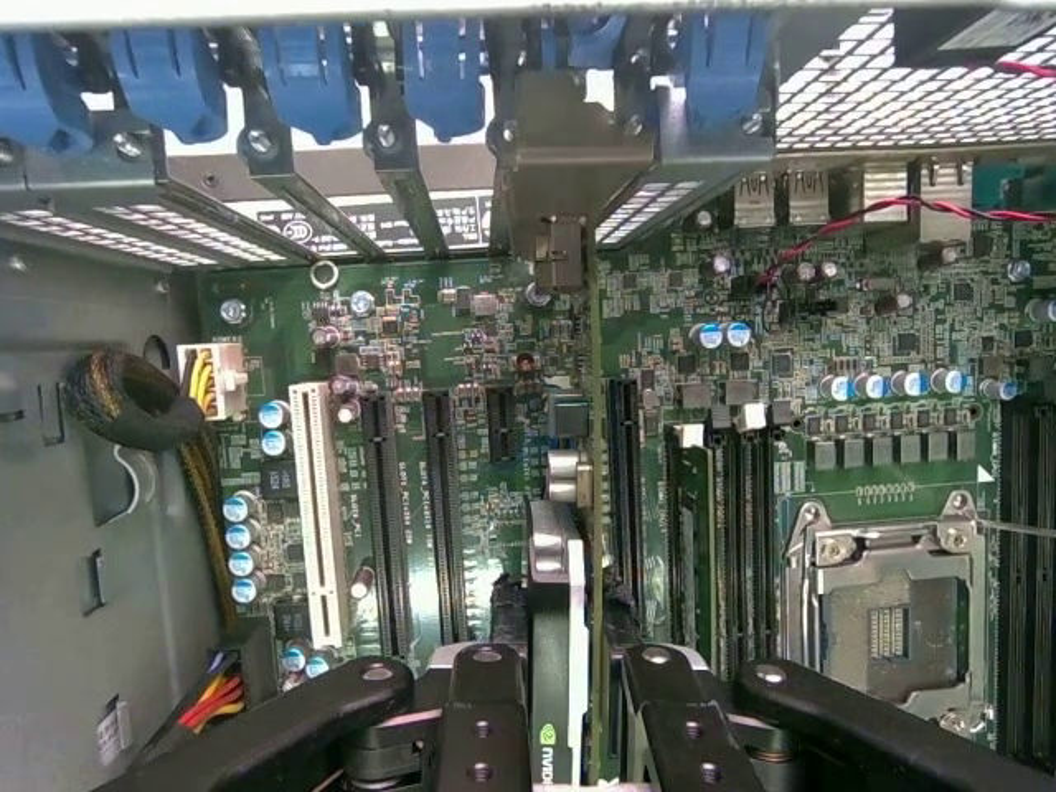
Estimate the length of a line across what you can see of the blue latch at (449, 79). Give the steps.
Physical size ≈ 1.1 cm
Edges: (404, 81), (480, 78)
Size in the image = √((480 - 404)² + (81 - 78)²) = 76 px
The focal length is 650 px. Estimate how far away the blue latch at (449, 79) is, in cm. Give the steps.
Distance from the camera = focal length · physical size / size in the image = 650 · 1.1 / 76 = 9.4 cm
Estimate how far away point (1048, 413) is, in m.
0.229
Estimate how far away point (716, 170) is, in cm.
11.7
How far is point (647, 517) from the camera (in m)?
0.227
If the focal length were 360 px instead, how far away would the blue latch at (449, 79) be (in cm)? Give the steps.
Distance from the camera = focal length · physical size / size in the image = 360 · 1.1 / 76 = 5.2 cm
